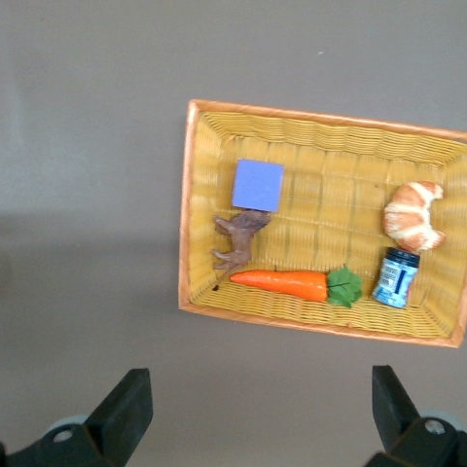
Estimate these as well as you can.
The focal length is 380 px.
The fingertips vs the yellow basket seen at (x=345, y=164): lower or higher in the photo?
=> Lower.
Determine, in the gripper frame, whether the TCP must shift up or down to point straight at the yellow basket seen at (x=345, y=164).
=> Up.
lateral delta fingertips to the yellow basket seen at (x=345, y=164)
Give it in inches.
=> Right: 3.8 inches.
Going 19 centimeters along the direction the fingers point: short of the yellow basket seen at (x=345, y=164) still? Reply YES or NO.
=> YES.
